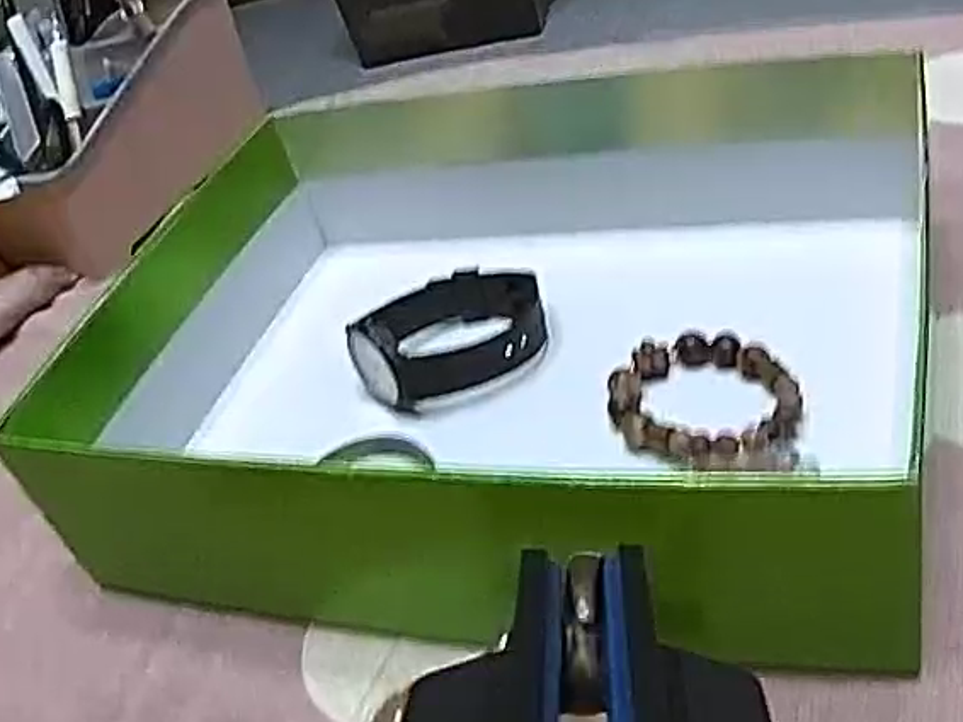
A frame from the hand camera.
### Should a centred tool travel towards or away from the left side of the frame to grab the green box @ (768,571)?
Away from.

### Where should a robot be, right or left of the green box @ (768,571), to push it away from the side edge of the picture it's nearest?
Right.

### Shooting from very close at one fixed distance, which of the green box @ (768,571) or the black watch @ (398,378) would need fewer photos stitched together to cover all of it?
The black watch.

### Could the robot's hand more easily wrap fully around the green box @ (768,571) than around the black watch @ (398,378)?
No.

